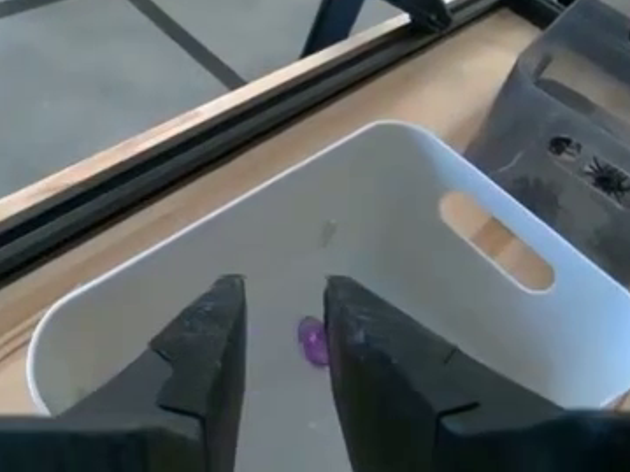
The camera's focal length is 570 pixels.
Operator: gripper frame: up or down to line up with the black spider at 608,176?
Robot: down
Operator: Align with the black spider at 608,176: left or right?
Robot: right
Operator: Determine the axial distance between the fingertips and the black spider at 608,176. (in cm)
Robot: roughly 18.7 cm
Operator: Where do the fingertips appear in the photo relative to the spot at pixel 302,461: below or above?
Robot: above
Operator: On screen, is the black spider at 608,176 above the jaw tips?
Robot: yes
